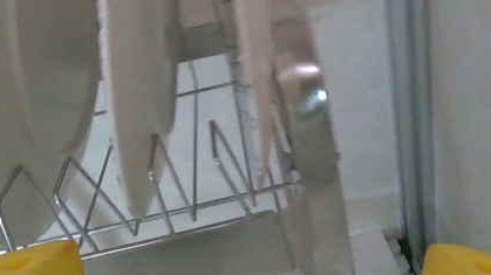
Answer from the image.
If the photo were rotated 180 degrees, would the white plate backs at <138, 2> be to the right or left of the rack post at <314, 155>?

right

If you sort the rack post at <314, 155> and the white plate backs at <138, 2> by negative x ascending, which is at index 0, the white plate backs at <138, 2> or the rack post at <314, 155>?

the rack post

